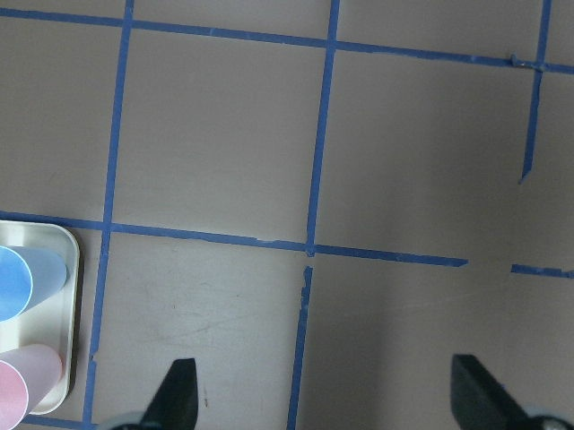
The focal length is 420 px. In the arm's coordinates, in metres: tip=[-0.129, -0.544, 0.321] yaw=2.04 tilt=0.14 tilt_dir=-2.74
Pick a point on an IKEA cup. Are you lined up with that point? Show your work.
IKEA cup: at (32, 272)
Where the gripper would land: (300, 274)
Gap right in the picture ≈ -0.265 m
Gap up in the picture ≈ 0.015 m
Picture right, in the arm's axes = (cos(yaw), sin(yaw)) = (cos(2.04), sin(2.04)) = (-0.452, 0.892)
Picture up, in the arm's axes = (-sin(yaw), cos(yaw)) = (-0.892, -0.452)
Move = gap right × picture right + gap up × picture up = -0.265 × (-0.452, 0.892) + 0.015 × (-0.892, -0.452) = (0.106, -0.243) m
Goal = tip + move = (-0.129, -0.544) + (0.106, -0.243) = (-0.023, -0.787) m
Distance to move = √(0.106² + (-0.243)²) = 0.265 m
Lined up (within 0.02 m)? 0.265 ≥ 0.02, so no
